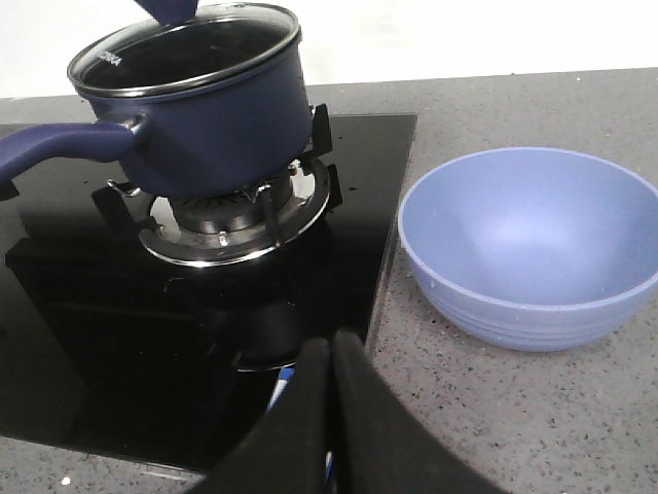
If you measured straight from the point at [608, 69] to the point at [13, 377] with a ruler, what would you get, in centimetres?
65.7 centimetres
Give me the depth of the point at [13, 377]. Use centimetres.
34.4 centimetres
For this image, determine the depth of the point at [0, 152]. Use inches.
8.9 inches
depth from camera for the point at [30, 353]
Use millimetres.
360 millimetres
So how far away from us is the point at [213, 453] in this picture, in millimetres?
278 millimetres
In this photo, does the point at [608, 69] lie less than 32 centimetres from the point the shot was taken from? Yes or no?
No
